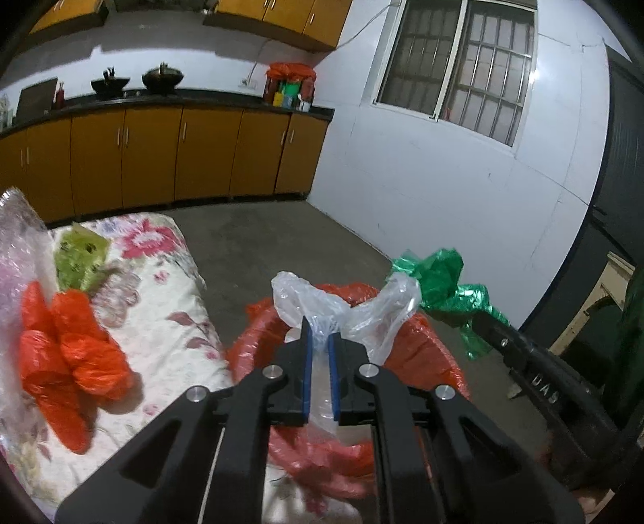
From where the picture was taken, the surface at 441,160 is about 1.2 metres away.
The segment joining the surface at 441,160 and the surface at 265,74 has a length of 1.7 metres.
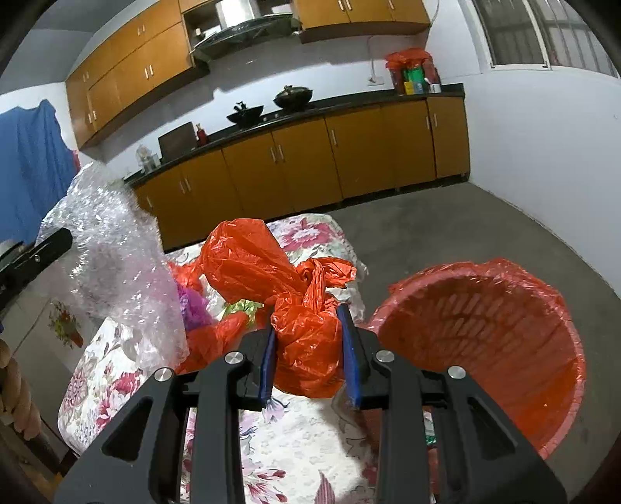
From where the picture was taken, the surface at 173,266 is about 0.4 metres away.
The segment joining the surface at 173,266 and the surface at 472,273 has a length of 0.5 metres.
